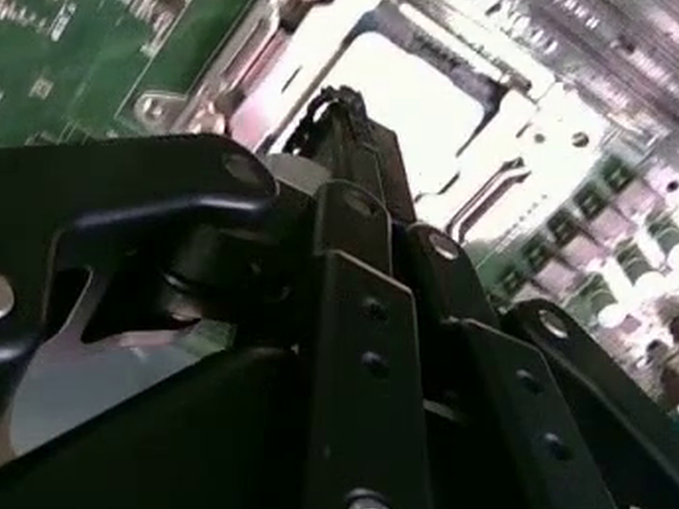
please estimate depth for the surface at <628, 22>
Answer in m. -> It's roughly 0.187 m from the lens.
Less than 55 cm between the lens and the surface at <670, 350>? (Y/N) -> Y.
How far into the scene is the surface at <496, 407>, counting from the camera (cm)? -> That's 9.1 cm.
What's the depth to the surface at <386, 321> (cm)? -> Approximately 9.5 cm.
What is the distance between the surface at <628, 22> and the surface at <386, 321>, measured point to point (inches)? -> Best guess: 5.1 in.
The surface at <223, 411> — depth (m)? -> That's 0.080 m.
